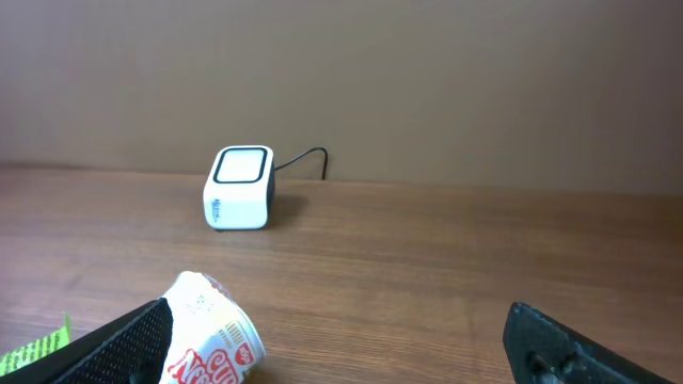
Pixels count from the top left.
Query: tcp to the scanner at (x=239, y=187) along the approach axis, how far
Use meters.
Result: 0.366 meters.
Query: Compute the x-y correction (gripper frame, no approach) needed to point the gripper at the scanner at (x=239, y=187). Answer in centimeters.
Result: Left 13.9 centimeters and down 12.3 centimeters.
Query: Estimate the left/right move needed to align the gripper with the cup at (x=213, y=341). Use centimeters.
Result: Left 8.2 centimeters.
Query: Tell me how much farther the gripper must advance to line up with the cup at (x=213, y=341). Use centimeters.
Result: 9.2 centimeters.
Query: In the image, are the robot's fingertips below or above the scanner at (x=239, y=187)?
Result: Below.
